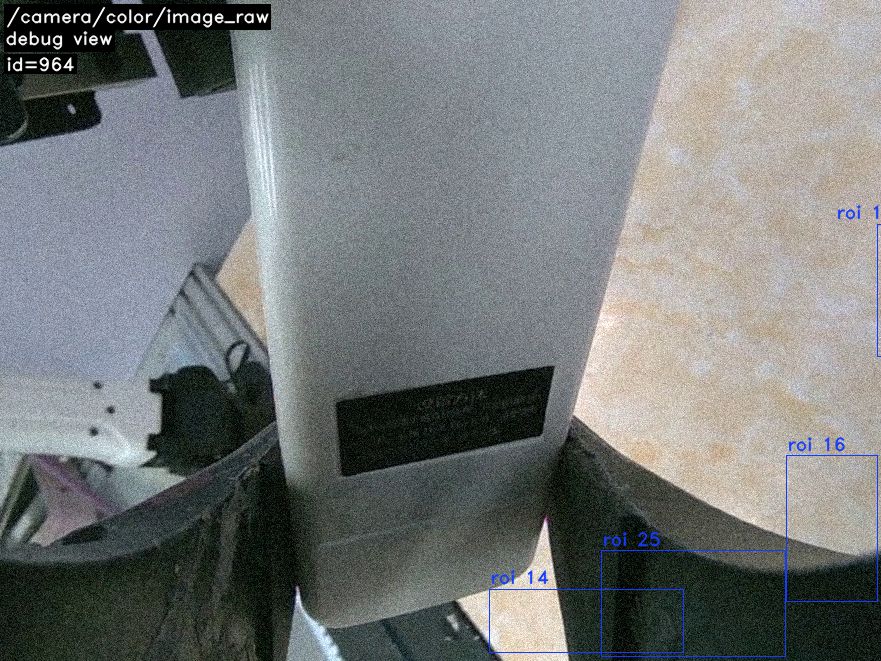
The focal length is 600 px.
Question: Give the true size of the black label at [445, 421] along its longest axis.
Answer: roughly 36 mm

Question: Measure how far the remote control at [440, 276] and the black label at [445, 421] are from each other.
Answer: roughly 27 mm

